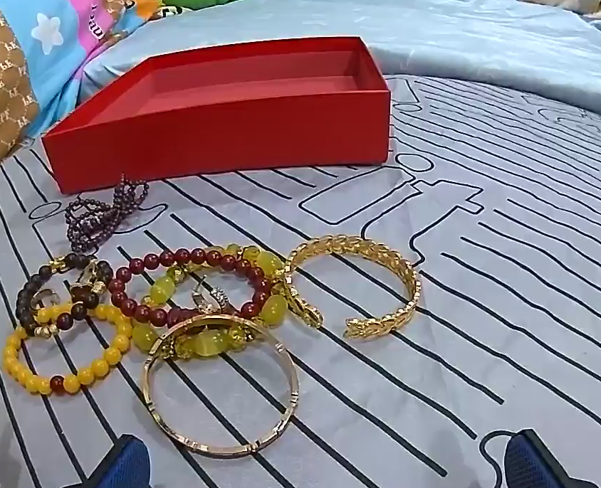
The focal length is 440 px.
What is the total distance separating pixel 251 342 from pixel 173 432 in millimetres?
50

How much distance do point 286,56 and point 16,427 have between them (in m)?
0.434

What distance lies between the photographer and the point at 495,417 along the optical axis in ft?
0.442

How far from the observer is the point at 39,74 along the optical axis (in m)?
0.465

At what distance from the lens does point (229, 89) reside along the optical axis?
0.456 metres

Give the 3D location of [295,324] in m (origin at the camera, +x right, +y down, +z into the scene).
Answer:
(-0.002, 0.033, 0.180)

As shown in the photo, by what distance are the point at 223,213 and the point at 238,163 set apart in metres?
0.051

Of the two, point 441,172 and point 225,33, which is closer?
point 441,172

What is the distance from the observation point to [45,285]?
218 mm

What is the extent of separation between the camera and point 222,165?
287mm

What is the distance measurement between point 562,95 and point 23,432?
0.562 m

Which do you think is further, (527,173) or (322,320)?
(527,173)

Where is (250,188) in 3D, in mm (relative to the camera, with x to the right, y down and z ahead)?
(-31, -34, 271)

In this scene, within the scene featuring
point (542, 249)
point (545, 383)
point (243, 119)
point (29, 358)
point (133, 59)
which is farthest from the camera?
point (133, 59)

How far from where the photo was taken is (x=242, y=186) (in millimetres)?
274

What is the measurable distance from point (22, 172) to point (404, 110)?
0.353 metres

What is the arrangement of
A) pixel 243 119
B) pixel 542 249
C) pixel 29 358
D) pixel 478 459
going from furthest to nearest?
1. pixel 243 119
2. pixel 542 249
3. pixel 29 358
4. pixel 478 459

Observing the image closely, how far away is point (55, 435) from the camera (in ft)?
0.465

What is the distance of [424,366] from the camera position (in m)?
0.157

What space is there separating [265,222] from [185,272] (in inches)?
2.08

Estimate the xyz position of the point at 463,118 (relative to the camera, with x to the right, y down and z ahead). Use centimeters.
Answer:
(13.9, -11.4, 35.8)

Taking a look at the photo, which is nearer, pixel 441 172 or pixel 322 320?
pixel 322 320

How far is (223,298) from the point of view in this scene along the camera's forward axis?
0.641ft
